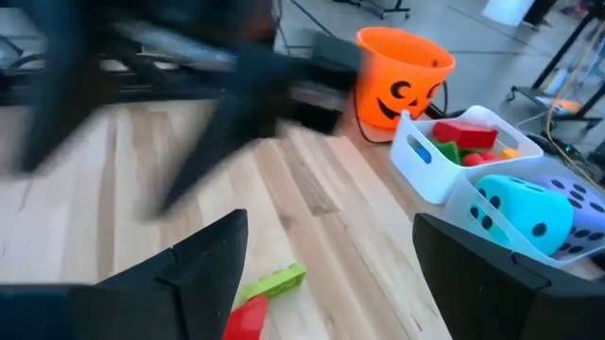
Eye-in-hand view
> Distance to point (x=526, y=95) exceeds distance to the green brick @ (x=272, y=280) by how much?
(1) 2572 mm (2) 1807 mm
(1) 2572 mm
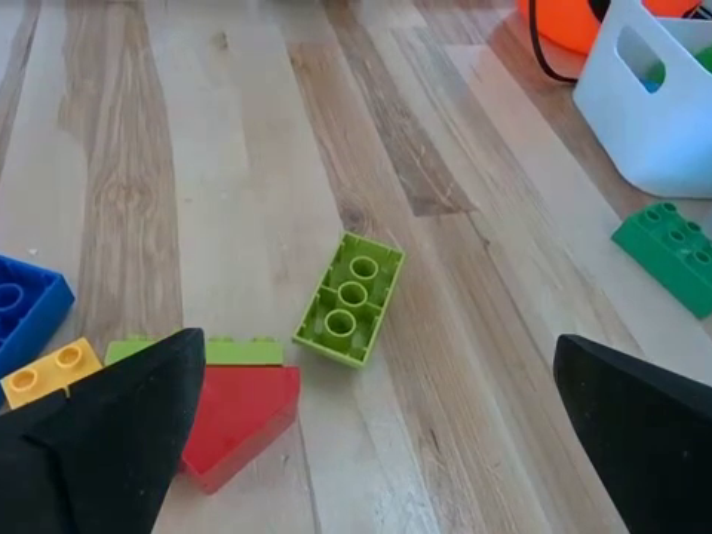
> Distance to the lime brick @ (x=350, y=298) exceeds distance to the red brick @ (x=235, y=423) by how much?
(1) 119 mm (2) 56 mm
(2) 56 mm
